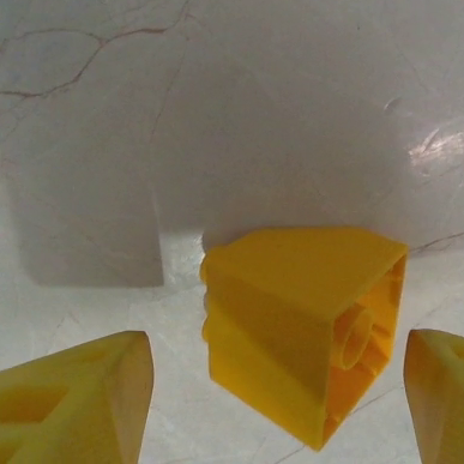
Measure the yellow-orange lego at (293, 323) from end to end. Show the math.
Physical span ≈ 3.9 cm
Opposite edges: (278, 424), (309, 228)
Span in the image = sqrt((309 - 278)^2 + (424 - 228)^2) = 198 px
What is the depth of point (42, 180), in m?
0.10
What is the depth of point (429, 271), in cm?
11.2
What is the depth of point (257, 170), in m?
0.10
